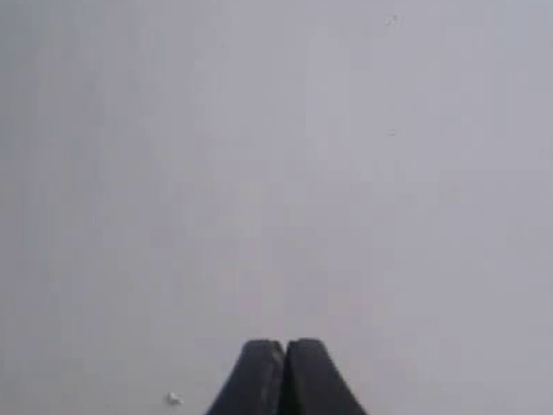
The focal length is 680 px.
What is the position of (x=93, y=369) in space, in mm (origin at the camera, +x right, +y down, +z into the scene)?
(-214, 190, 810)

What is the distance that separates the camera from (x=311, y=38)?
0.65 meters

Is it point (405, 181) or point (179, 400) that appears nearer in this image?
point (405, 181)

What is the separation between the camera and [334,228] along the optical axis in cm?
68.3

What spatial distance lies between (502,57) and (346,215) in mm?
205

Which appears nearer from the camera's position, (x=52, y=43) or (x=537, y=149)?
(x=537, y=149)

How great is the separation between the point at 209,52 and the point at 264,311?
27.6 centimetres

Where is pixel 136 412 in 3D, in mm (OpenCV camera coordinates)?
(-163, 240, 806)

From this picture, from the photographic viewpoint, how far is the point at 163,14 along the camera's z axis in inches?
27.27

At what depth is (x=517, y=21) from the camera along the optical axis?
0.59 metres

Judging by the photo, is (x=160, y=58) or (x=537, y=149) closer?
(x=537, y=149)

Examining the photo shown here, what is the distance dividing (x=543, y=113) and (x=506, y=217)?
0.323 feet

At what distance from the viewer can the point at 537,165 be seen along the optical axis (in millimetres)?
609

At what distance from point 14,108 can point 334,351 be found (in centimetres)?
44.3

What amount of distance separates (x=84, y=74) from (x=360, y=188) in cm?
32.2

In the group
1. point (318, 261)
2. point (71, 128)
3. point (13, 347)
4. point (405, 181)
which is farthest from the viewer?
point (13, 347)

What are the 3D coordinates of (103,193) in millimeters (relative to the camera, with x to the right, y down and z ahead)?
(-190, -15, 756)

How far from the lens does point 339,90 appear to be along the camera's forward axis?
0.65 m

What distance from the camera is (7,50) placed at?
0.76m

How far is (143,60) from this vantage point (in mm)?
711

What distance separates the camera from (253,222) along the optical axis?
27.94 inches

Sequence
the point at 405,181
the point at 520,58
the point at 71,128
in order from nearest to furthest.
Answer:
the point at 520,58 → the point at 405,181 → the point at 71,128

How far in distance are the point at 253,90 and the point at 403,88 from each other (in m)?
0.15
